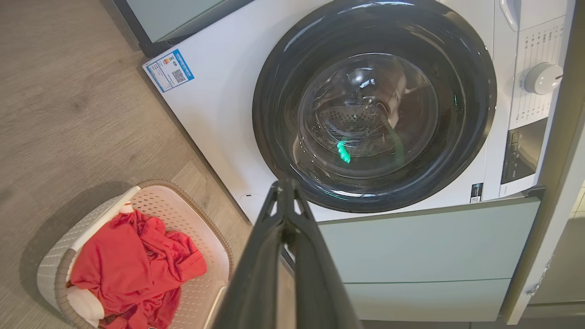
Comparing the laundry basket at <50, 274> and the wood floor at <68, 114>, the more distant object is the wood floor.
In this image, the spot at pixel <226, 228> is behind the spot at pixel <196, 28> by roughly 26.6 centimeters.
In camera coordinates, the spot at pixel <137, 198> has a depth of 42.1 centimeters.
Between the spot at pixel <403, 298> and the spot at pixel <400, 78>, the more distant from the lens is the spot at pixel <403, 298>.
The spot at pixel <97, 113> lies at roughly 45.3 centimeters from the camera.
In this image, the depth of the spot at pixel <122, 82> is roughly 51.9 centimeters.
